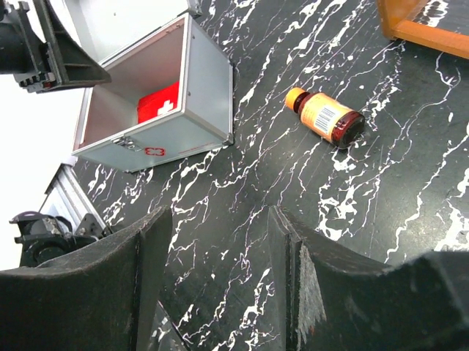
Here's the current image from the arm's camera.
(1) Give me the depth of the bottle at 331,120. [cm] Answer in JSON.
Solution: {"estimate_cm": 31.7}
(2) Right or left: which way to slide the gripper toward the metal case at 189,122? Answer in JSON.
Solution: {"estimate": "left"}
(3) How far is the metal case at 189,122 from me, looking through this camera? [cm] Answer in JSON.
Solution: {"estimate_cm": 37.5}
